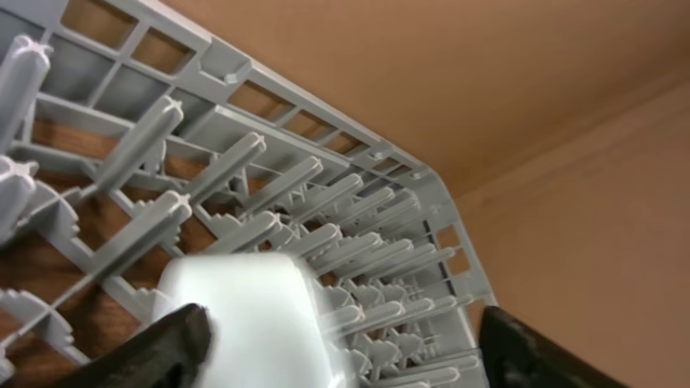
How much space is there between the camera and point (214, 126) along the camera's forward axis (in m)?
0.255

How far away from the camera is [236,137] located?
0.270 m

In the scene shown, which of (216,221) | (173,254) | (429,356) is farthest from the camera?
(429,356)

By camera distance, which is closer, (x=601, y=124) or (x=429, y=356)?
(x=429, y=356)

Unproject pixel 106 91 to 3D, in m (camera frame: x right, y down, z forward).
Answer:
(-0.143, -0.062, 0.211)

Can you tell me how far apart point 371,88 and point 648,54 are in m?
0.316

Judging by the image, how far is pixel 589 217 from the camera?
46.1 cm

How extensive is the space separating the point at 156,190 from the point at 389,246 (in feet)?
0.622

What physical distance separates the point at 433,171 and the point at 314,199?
0.688 feet

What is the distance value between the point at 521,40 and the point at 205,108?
25.9cm

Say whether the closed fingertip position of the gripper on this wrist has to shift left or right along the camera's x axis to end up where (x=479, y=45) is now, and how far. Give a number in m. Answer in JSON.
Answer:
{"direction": "right", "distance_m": 0.112}

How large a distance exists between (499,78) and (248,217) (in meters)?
0.263

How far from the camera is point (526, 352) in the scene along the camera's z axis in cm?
7.0

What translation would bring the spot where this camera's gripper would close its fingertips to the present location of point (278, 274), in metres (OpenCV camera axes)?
(-0.026, -0.001, 0.049)

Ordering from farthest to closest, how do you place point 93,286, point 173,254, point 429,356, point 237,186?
point 429,356 > point 237,186 > point 173,254 > point 93,286

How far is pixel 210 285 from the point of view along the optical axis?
5.06 inches

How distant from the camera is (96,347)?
0.171 metres

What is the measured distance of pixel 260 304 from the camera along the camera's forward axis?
0.126 m

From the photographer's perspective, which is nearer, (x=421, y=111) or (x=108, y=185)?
(x=108, y=185)

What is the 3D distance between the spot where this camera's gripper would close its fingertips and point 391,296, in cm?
29.9

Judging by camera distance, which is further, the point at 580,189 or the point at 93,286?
the point at 580,189

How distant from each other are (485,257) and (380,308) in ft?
1.124

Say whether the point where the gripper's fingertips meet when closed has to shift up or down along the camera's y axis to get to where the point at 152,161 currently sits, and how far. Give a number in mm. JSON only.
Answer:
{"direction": "up", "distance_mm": 55}

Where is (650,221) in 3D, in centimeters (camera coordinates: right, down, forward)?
(37.9, 3.4, 42.4)

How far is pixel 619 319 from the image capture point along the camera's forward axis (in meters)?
0.421

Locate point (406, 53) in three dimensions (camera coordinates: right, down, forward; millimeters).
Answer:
(50, -107, 267)

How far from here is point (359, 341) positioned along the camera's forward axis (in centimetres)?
29.7
